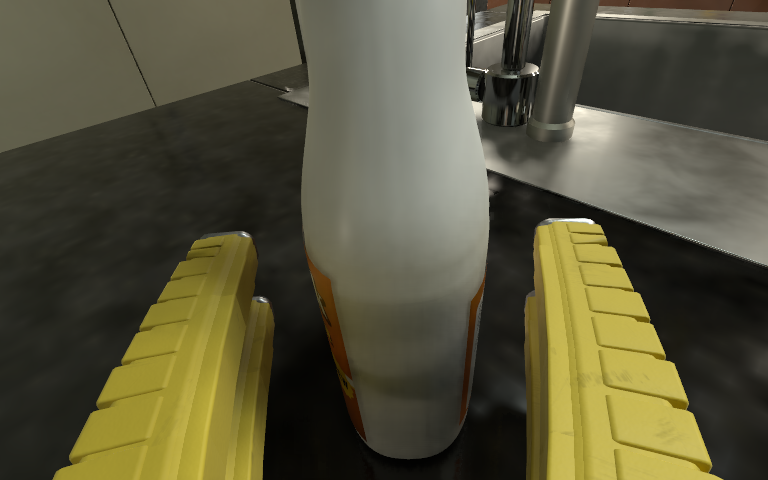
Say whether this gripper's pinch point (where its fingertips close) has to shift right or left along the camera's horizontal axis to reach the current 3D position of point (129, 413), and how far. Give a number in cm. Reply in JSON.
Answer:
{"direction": "left", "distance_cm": 5.2}

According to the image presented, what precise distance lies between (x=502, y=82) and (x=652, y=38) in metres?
0.58

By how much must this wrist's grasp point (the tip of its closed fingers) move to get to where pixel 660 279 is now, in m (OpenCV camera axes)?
(0.153, 0.008, 0.070)

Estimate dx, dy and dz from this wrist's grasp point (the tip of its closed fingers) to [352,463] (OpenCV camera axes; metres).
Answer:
(-0.016, 0.075, 0.007)

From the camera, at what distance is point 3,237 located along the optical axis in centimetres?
30.4

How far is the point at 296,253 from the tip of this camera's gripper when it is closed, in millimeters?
130

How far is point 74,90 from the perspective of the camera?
3.553 ft

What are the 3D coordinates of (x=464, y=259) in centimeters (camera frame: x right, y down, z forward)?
(1.9, 0.5, 9.1)

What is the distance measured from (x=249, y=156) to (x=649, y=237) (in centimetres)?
34.9

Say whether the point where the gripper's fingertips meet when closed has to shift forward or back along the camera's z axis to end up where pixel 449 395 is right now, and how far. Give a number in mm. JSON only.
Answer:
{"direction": "back", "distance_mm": 22}

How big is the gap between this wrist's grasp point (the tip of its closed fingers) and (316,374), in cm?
7.4

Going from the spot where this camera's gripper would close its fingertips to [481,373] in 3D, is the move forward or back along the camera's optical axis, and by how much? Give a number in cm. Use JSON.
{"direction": "forward", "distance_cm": 3.3}

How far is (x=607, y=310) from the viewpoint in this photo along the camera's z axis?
0.09 metres

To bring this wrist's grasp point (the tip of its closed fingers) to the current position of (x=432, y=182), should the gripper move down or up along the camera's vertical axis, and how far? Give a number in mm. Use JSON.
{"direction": "up", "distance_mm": 27}

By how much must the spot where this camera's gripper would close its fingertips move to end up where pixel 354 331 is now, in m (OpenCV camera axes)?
(-0.012, 0.010, -0.045)

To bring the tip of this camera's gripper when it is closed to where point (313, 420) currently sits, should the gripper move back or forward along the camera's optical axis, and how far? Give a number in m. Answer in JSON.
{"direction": "forward", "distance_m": 0.022}

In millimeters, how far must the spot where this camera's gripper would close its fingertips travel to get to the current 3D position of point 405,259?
61

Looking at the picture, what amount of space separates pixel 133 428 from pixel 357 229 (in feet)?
0.18

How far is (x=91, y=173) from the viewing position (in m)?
0.39

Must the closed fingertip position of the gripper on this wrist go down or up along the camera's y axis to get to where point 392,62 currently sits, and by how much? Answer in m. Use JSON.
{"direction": "up", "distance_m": 0.050}
